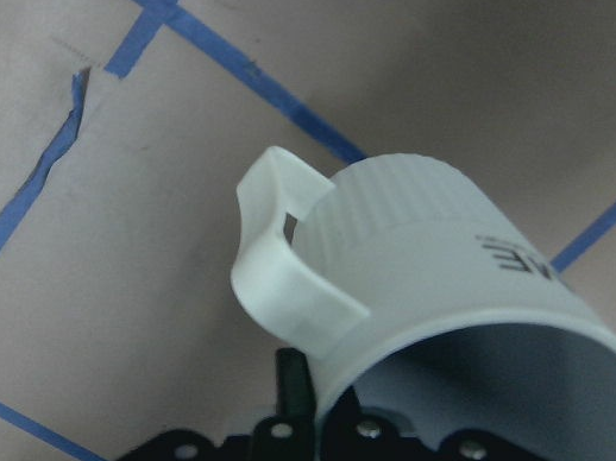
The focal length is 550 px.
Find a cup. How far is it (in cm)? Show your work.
Position in the image: (413, 297)
Edges: (232, 271), (608, 329)
Size in pixels = √((608 - 232)² + (329 - 271)²) = 380 px
Actual size ≈ 8.5 cm
Depth = focal length · actual size / size in pixels = 550 · 8.5 / 380 = 12.3 cm
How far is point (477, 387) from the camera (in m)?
0.17
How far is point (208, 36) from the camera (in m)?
0.27
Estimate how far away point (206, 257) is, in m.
0.32
